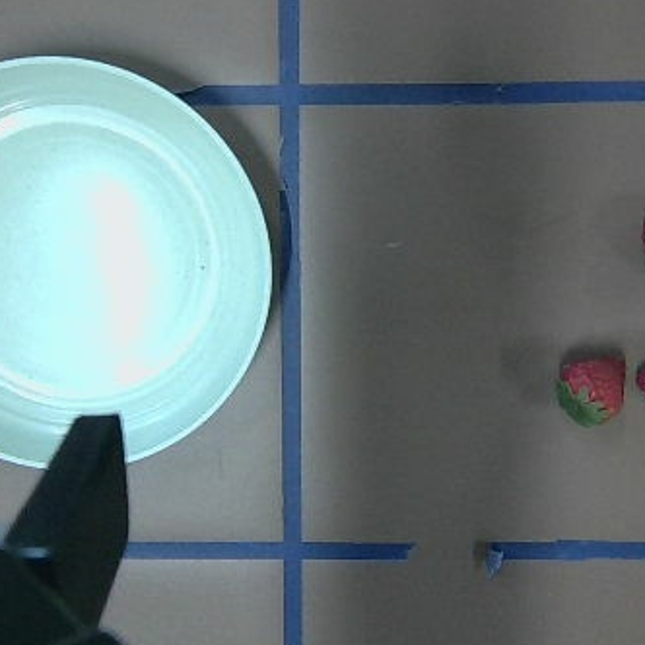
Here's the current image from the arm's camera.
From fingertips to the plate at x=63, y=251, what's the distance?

about 31.3 centimetres

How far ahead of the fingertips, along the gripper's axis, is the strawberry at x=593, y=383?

about 25.4 centimetres

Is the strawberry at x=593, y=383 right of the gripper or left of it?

right

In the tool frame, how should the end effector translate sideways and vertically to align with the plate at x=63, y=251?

14.6 centimetres left, then 3.5 centimetres down

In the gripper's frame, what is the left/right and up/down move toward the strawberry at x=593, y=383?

10.6 centimetres right, then 9.2 centimetres down

